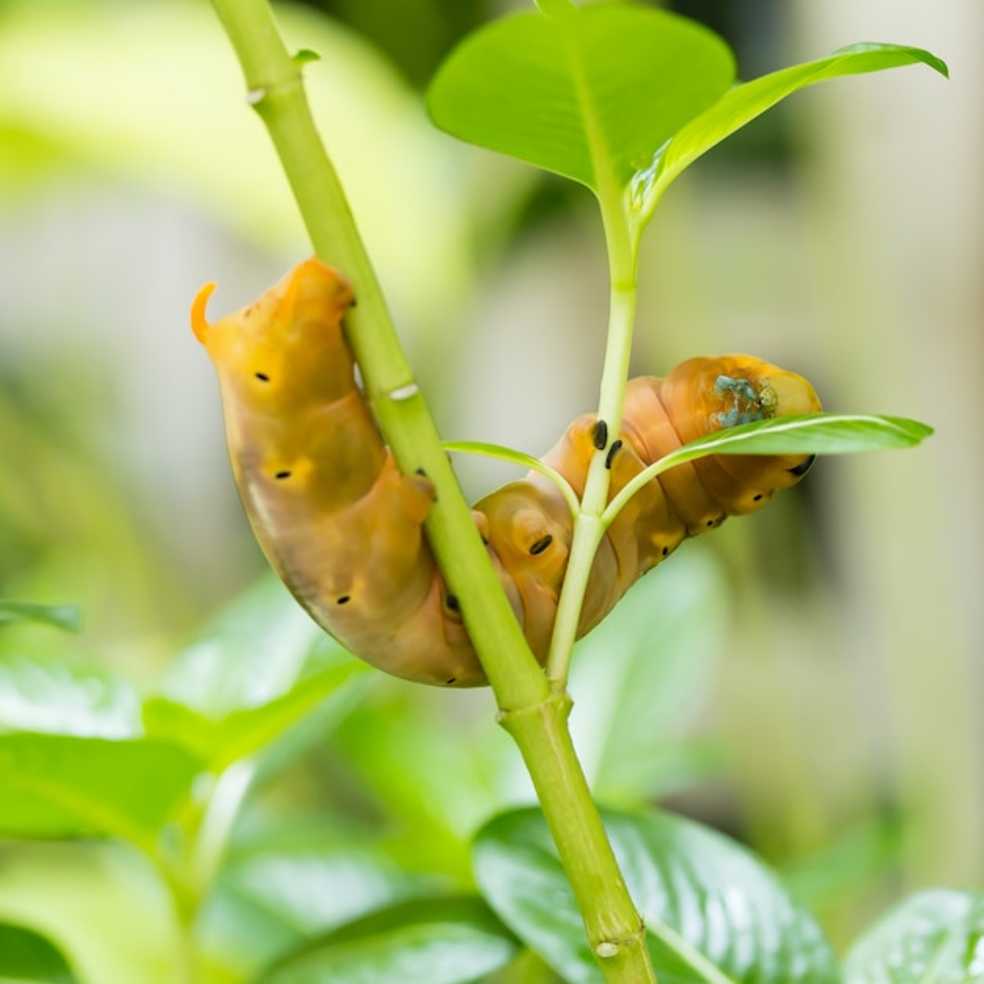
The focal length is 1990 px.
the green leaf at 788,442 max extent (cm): 3.0
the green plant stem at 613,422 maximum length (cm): 4.8
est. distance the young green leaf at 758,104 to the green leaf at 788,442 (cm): 3.4
